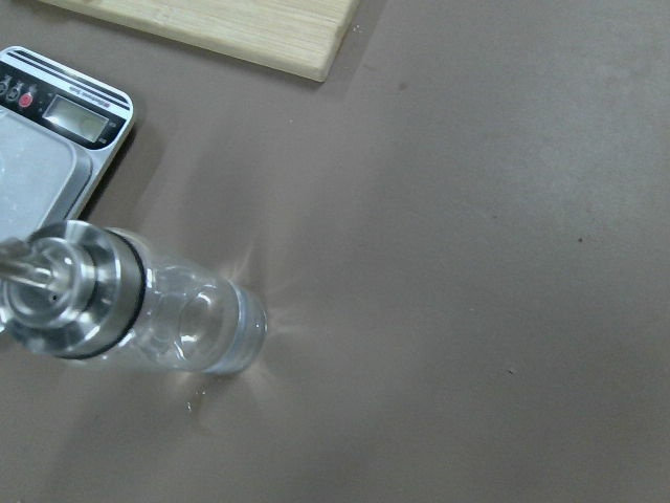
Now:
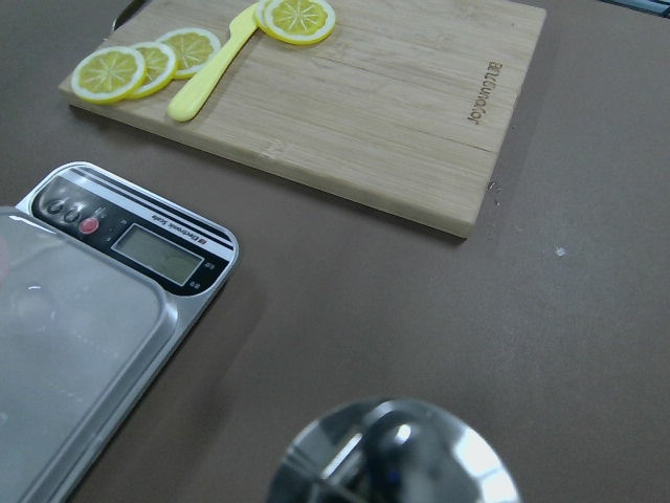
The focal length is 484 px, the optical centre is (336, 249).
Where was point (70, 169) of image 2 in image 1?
[7, 53]
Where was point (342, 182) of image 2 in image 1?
[217, 41]
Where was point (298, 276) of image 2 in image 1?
[187, 126]
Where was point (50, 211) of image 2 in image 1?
out of view
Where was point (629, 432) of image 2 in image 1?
[424, 229]
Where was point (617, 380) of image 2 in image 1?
[424, 192]
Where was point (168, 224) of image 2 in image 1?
[81, 93]
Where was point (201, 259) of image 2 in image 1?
[106, 119]
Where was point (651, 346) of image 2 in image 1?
[460, 162]
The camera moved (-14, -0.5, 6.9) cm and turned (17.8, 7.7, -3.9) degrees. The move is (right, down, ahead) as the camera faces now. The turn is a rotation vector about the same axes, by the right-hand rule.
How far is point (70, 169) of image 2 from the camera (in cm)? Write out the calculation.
Match in image 1: (7, 53)
Lens distortion: small
Without the rotation = (7, 53) rotated by (-17.8, -7.7, 3.9) degrees = (-55, 178)
Parallax in x = -55 - 70 = -125 px
Pixels from centre = -55 - 336 = -391 px
Depth = (focal length * move right - pixels from centre * move ahead) / parallax = (484 * (-14) - (-391) * 6.9) / (-125) = (-6776 - (-2697.9)) / (-125) = -4078.1 / (-125) = 32.6 cm
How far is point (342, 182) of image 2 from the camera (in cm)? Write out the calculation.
Match in image 1: (217, 41)
Lens distortion: small
Without the rotation = (217, 41) rotated by (-17.8, -7.7, 3.9) degrees = (167, 189)
Parallax in x = 167 - 342 = -175 px
Pixels from centre = 167 - 336 = -169 px
Depth = (focal length * move right - pixels from centre * move ahead) / parallax = (484 * (-14) - (-169) * 6.9) / (-175) = (-6776 - (-1166.1)) / (-175) = -5609.9 / (-175) = 32.1 cm
